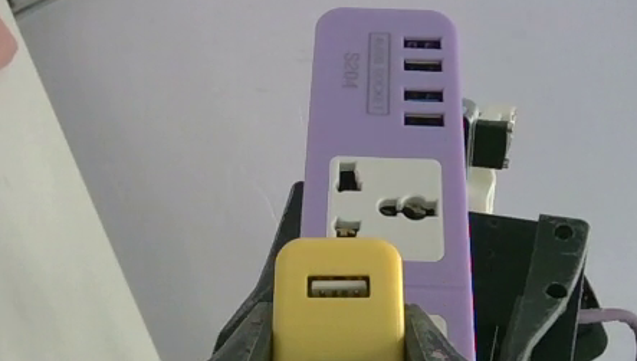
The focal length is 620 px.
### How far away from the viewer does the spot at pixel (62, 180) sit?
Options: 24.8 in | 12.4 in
24.8 in

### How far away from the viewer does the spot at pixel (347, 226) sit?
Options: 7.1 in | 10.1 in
7.1 in

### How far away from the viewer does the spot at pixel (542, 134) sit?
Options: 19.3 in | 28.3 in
28.3 in

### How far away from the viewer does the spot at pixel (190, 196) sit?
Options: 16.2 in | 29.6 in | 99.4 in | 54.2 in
29.6 in

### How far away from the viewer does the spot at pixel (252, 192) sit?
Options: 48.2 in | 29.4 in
29.4 in

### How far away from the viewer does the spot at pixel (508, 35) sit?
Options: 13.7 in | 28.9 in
28.9 in

